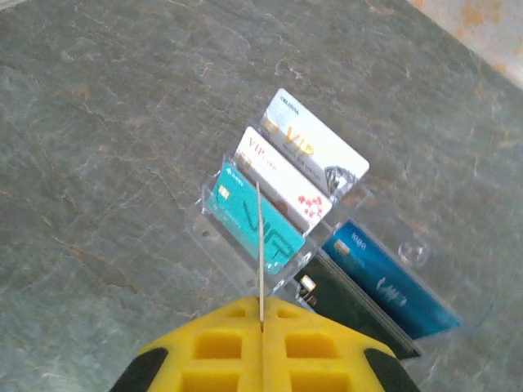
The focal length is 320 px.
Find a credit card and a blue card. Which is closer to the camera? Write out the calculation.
Credit card: pixel (288, 189), depth ≈ 23.5 cm
Blue card: pixel (413, 308), depth ≈ 20.6 cm
Comparison: 20.6 < 23.5
Closer to the camera: blue card
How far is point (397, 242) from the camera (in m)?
0.30
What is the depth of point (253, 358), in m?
0.06
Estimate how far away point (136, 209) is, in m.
0.30
